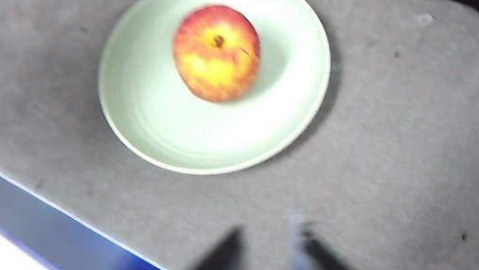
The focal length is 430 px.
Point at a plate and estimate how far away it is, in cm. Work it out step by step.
Pixel: (169, 127)
Edge pixels: (98, 70), (329, 70)
Span in pixels = 329 − 98 = 231 px
True span ≈ 19.9 cm
Distance = focal length × true span / span in pixels = 430 × 19.9 / 231 = 37.0 cm
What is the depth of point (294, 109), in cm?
36.7
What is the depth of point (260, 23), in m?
0.402
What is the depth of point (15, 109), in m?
0.398
